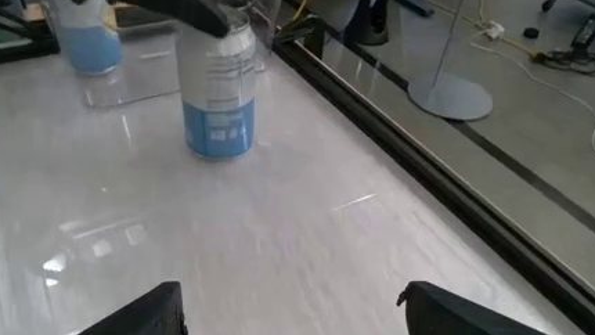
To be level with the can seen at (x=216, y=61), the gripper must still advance 27.9 cm.
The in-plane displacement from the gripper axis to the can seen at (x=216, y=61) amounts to 4.2 cm left and 5.2 cm up.
